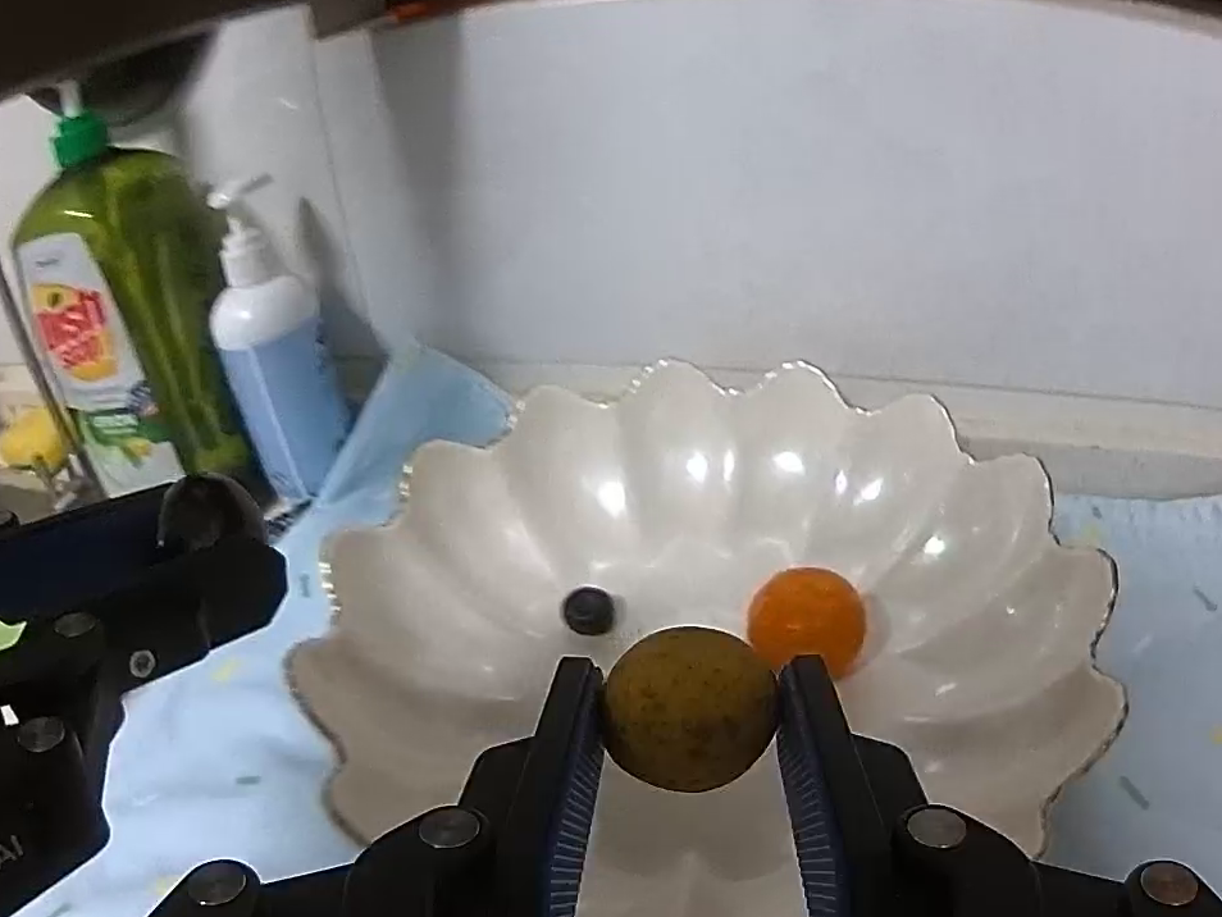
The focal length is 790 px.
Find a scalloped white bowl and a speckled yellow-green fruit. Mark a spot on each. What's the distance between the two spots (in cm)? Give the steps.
Scalloped white bowl: at (675, 493), depth ~ 37.0 cm
Speckled yellow-green fruit: at (689, 707), depth ~ 10.7 cm
Offset in the image plane ~ 2.2 cm
Depth offset = 37.0 - 10.7 = 26.3 cm
Total distance = sqrt(offset in the image plane**2 + depth offset**2) = sqrt(2.2**2 + 26.3**2) = 26.4 cm
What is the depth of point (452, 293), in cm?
39.9
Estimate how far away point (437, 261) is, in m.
0.389
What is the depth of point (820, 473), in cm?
35.8
